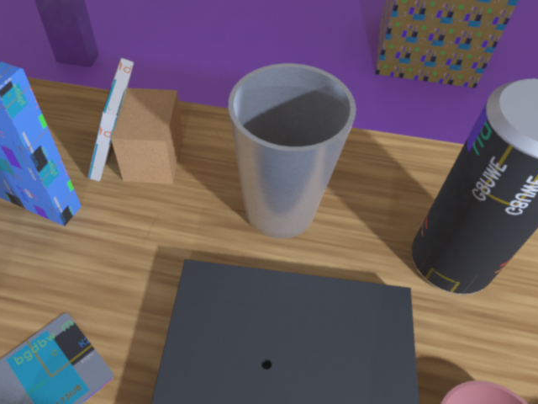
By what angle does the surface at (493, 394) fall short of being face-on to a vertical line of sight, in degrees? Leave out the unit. 68
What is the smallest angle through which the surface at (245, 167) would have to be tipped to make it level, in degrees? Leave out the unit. 83
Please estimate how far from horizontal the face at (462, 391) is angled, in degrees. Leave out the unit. 68
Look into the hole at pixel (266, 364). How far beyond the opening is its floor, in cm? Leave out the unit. 1.0
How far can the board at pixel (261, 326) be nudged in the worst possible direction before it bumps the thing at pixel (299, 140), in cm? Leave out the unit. 3.3
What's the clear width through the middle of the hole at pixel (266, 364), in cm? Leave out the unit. 0.6
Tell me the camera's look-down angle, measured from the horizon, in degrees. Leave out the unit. 53
